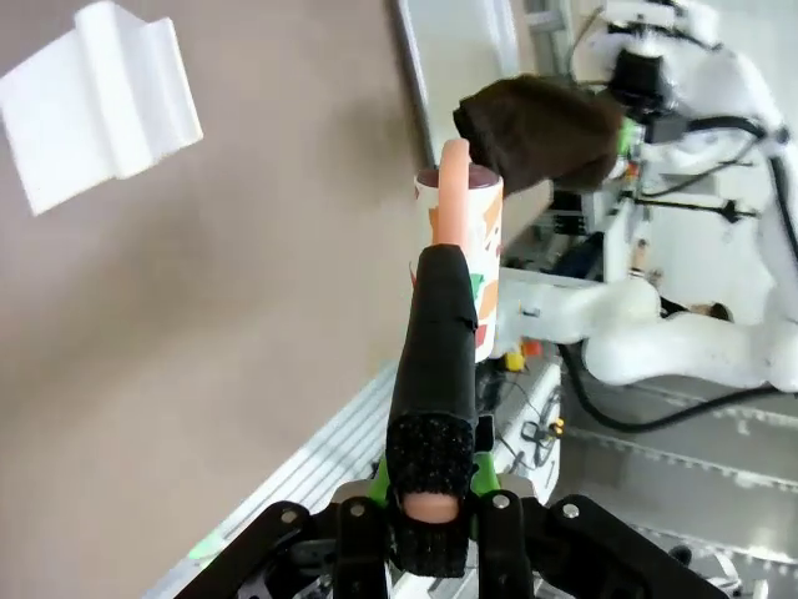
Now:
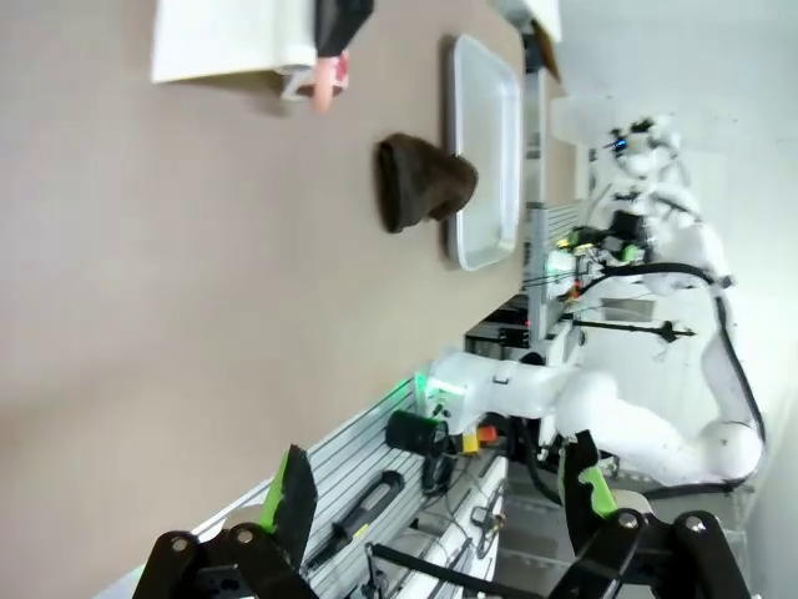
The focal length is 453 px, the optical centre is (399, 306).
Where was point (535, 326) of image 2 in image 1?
[590, 212]
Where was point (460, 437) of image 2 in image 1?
[503, 358]
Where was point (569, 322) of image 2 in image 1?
[628, 201]
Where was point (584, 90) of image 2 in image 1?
out of view
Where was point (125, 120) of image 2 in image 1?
[27, 264]
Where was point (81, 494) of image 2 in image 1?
[106, 544]
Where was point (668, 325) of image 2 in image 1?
[731, 204]
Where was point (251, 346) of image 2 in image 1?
[218, 390]
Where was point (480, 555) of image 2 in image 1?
[539, 463]
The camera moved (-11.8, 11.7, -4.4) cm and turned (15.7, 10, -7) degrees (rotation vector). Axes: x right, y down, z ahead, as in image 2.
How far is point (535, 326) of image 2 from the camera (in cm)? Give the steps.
In image 1: (590, 212)
Lens distortion: too large to triangulate
Depth by eye ≈ 205.2 cm
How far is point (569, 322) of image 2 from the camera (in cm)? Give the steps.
In image 1: (628, 201)
Lens distortion: too large to triangulate
Depth by eye ≈ 244.8 cm
